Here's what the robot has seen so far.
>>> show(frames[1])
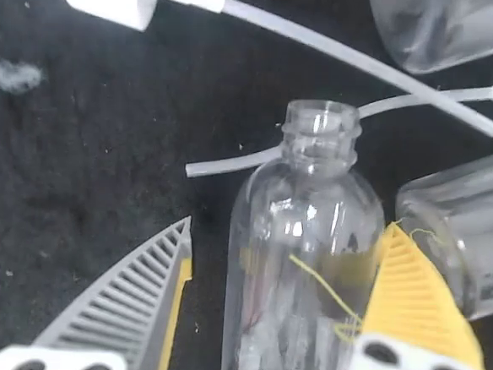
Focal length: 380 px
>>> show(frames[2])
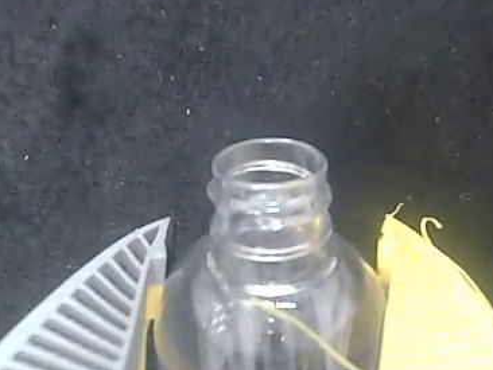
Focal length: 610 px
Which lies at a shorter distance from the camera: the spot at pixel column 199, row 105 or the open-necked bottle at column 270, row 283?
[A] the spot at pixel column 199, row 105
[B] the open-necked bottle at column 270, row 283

[B]

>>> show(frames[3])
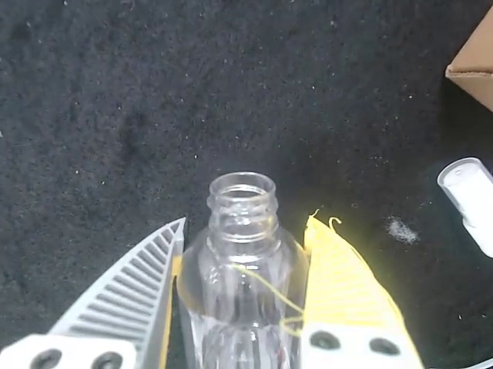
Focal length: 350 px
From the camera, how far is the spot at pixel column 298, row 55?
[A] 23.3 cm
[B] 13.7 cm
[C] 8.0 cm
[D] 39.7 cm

[B]

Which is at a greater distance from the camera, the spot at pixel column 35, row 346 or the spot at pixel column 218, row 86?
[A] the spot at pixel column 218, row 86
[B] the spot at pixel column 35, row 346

[A]

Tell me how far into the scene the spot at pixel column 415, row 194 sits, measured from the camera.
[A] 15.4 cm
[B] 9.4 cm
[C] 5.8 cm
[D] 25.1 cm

[A]

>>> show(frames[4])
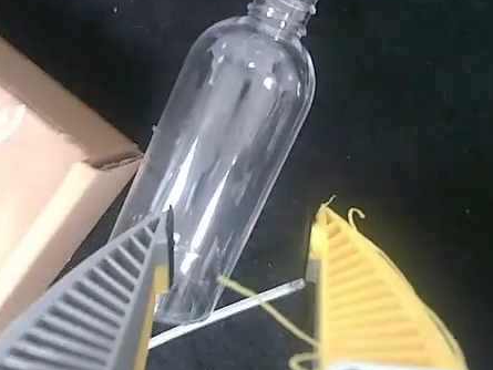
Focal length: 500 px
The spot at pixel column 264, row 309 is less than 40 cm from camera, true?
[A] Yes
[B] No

[A]

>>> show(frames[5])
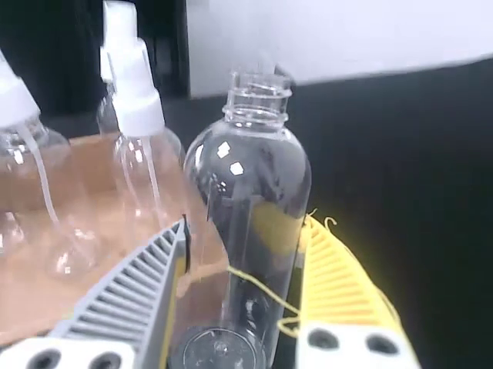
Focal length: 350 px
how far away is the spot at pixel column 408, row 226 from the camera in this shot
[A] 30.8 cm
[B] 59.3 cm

[A]

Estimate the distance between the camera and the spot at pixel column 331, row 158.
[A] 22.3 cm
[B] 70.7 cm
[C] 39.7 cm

[C]

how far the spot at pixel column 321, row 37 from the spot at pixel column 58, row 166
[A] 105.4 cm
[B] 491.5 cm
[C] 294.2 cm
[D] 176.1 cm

[A]

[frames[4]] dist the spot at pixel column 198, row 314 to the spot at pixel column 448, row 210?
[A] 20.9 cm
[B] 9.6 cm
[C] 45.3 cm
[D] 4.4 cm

[B]

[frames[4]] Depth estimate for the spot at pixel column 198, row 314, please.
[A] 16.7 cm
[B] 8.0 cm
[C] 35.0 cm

[A]

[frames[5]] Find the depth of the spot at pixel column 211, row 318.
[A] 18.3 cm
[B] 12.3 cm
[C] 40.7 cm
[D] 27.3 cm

[B]

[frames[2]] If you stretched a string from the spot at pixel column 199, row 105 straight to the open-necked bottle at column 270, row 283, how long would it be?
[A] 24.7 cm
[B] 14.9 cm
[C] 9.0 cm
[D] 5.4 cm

[D]

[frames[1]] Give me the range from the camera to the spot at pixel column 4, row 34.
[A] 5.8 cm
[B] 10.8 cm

[B]

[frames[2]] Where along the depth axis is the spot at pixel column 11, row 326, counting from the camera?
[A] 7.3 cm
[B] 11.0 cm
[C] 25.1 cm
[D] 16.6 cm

[D]

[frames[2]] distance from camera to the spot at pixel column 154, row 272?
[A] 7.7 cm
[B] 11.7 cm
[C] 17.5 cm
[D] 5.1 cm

[B]

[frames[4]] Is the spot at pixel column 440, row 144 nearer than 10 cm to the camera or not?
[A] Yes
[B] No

[B]

